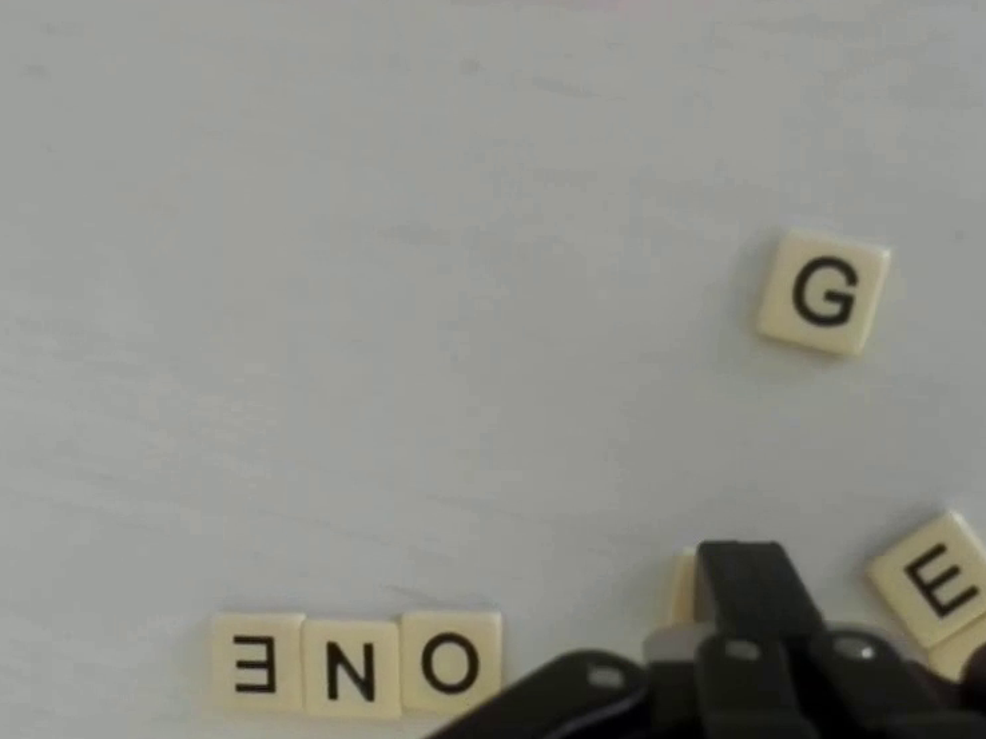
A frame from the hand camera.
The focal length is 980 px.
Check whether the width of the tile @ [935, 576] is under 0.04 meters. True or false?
True.
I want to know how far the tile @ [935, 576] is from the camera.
It's 6.9 inches away.
